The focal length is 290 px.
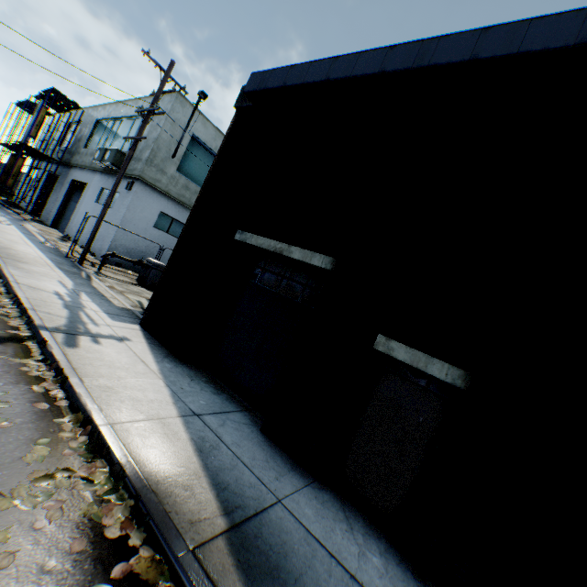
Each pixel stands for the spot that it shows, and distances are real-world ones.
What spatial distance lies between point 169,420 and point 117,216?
50.3 feet

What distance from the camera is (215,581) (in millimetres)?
2346

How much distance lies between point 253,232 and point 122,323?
4.23 m

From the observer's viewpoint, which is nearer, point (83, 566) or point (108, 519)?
point (83, 566)

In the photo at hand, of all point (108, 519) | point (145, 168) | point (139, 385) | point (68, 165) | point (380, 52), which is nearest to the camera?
point (108, 519)

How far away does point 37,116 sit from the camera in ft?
68.5

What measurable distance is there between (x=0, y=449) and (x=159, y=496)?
1626mm

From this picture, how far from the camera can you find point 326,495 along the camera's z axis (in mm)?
4102

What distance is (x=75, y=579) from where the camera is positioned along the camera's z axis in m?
2.15

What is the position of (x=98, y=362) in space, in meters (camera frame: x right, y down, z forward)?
(-3.32, 1.18, 5.00)

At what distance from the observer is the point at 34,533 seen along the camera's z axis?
232 cm

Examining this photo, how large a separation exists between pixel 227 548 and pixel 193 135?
1918 centimetres

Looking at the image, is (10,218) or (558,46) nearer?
(558,46)

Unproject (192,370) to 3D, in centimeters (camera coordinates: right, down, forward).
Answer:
(-224, 169, 648)

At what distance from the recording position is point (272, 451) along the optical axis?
182 inches

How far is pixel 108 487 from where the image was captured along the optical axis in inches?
116

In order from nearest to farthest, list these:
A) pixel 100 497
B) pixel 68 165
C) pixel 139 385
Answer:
pixel 100 497 → pixel 139 385 → pixel 68 165

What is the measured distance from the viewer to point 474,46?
3.28 m

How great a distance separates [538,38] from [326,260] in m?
3.54

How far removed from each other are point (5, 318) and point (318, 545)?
653 cm

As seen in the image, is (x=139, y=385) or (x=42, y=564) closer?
(x=42, y=564)

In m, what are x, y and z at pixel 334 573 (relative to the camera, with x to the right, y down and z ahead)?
(0.40, 2.78, 2.91)

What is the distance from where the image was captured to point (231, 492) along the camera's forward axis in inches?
133
